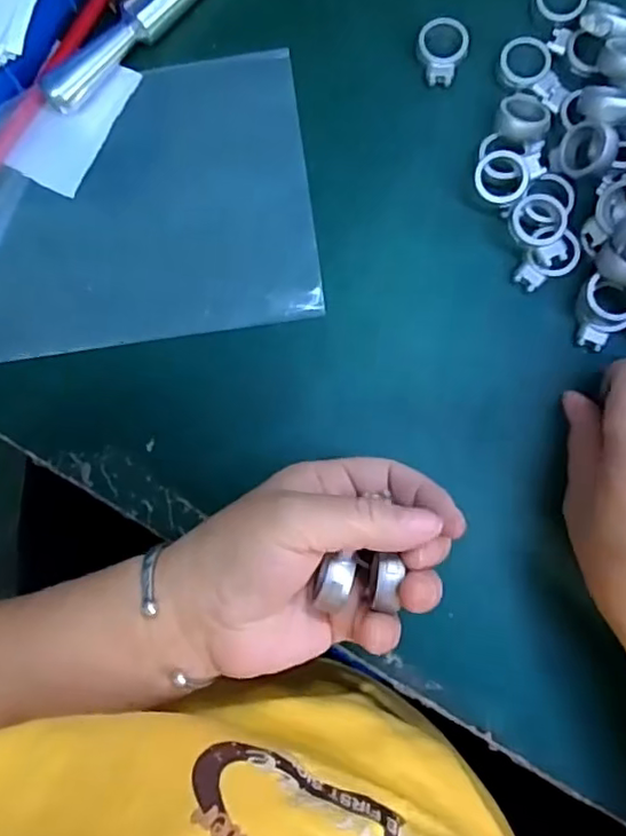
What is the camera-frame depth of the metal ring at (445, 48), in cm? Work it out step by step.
Edges: (442, 17), (442, 88)
Real size across the line of sight ≈ 3.7 cm
Apparent size = 88 − 17 = 71 px
Focal length ≈ 650 px
Distance from the camera = focal length × real size / apparent size = 650 × 3.7 / 71 = 33.9 cm
